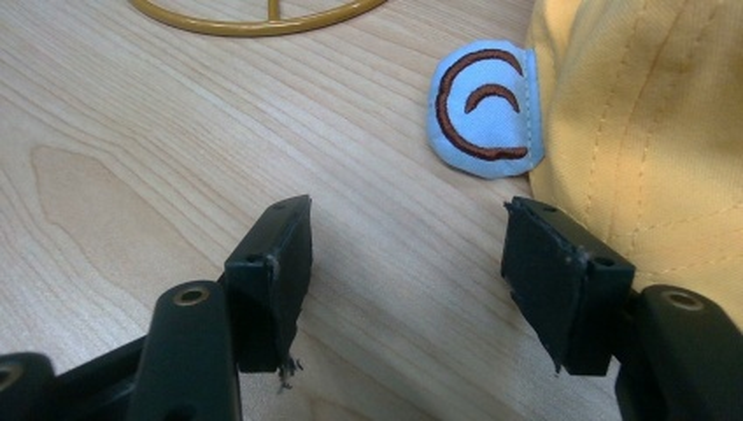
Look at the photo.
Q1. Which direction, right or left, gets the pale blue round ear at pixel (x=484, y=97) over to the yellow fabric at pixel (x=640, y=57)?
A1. right

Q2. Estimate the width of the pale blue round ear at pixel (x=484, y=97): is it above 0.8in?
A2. yes

